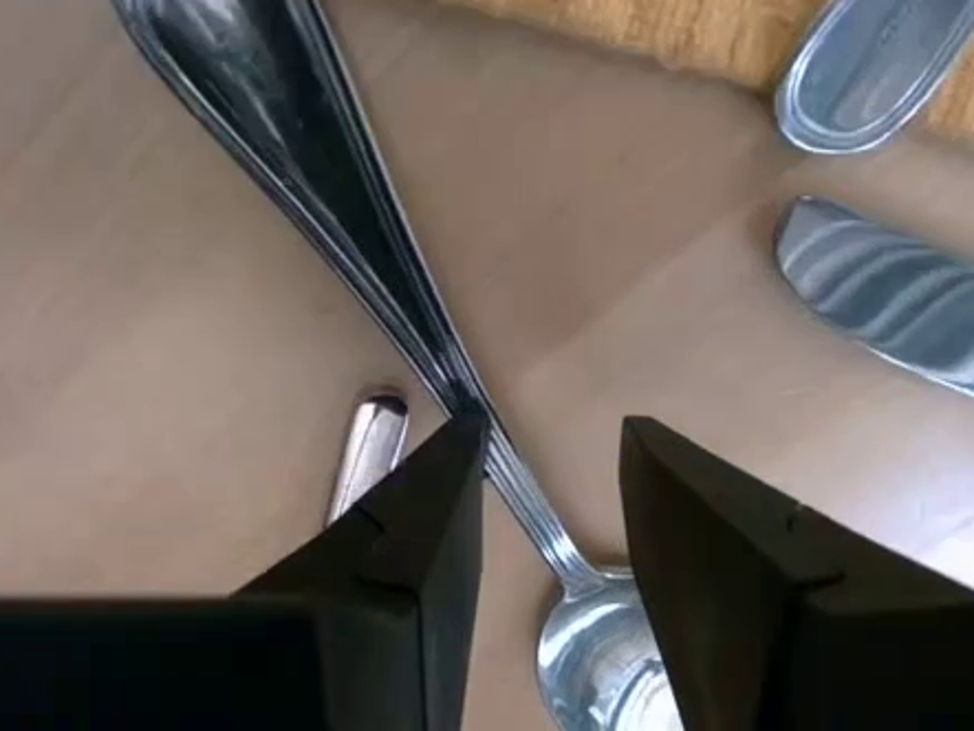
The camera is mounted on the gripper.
In a horizontally mirrored copy of this shot, the spoon seen at (291, 137) sits on which side of the knife blade seen at (966, 324), left or right?
A. right
B. left
-> A. right
Suppose the spoon seen at (291, 137) stays put and the knife blade seen at (966, 324) gets nudged toward it. Seen from the camera, does the knife blade seen at (966, 324) slide right or left?
A. left
B. right
-> A. left
